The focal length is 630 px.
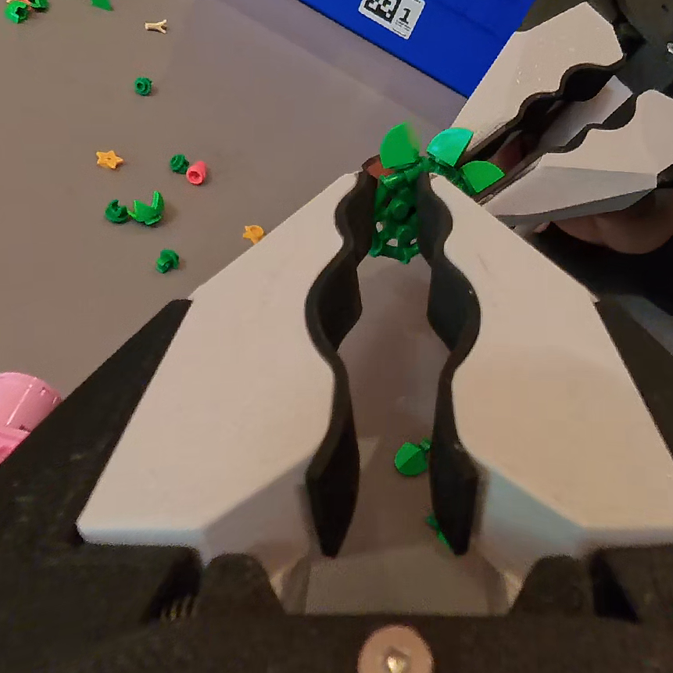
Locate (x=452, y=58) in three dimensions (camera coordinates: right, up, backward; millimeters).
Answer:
(83, 197, -412)

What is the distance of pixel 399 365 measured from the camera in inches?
9.89

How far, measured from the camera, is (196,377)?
0.281 feet

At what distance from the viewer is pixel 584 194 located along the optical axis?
0.165 metres

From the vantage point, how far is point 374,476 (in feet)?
0.714

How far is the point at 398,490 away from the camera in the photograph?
0.715 ft

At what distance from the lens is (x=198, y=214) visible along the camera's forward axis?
261 mm

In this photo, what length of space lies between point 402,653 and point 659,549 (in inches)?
1.10

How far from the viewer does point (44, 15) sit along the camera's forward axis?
0.997 feet

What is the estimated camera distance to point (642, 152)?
0.173 m

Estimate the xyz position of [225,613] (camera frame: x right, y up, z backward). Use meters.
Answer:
(-0.009, -0.024, -0.063)

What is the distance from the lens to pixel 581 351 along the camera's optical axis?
3.30 inches

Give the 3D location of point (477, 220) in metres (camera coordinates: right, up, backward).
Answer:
(0.026, 0.021, -0.110)
